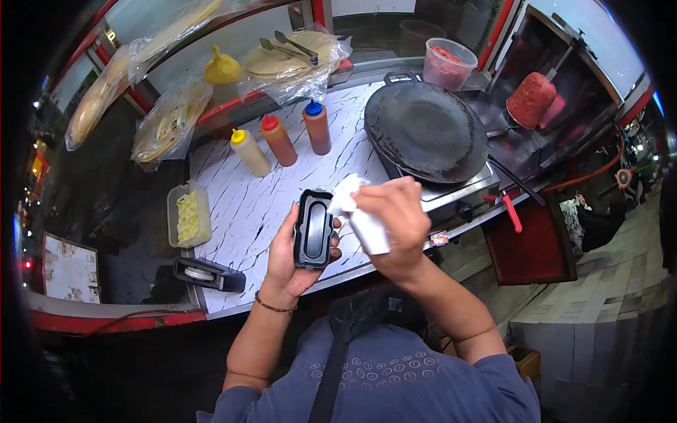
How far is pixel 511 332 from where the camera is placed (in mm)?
1308

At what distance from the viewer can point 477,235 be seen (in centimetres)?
154.3

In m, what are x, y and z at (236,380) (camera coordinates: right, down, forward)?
(-0.202, 0.295, 0.275)

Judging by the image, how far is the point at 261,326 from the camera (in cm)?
29.1

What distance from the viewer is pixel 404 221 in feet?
0.695

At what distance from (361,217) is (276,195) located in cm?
44.8

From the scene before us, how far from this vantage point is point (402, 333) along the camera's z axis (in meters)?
0.352

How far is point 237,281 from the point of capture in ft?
1.752

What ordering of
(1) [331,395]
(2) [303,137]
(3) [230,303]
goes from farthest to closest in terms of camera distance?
(2) [303,137]
(3) [230,303]
(1) [331,395]

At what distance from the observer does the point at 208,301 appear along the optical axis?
529 mm

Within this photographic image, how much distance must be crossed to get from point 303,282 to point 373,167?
0.434 meters

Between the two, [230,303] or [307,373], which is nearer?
[307,373]

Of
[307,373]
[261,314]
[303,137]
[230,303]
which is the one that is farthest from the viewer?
[303,137]

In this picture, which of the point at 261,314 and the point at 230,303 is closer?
the point at 261,314

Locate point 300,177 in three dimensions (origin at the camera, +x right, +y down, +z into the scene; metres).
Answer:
(-0.137, -0.125, 0.626)

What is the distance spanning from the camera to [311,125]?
50.6 cm

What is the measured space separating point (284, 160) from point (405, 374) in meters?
0.609

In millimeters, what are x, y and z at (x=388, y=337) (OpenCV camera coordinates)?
(75, 212, 342)

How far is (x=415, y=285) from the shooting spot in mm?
269

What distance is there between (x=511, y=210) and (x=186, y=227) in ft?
3.378

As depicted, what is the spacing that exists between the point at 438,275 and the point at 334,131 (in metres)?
0.557

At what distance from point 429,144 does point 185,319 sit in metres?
0.789

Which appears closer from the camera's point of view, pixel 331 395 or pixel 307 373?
pixel 331 395
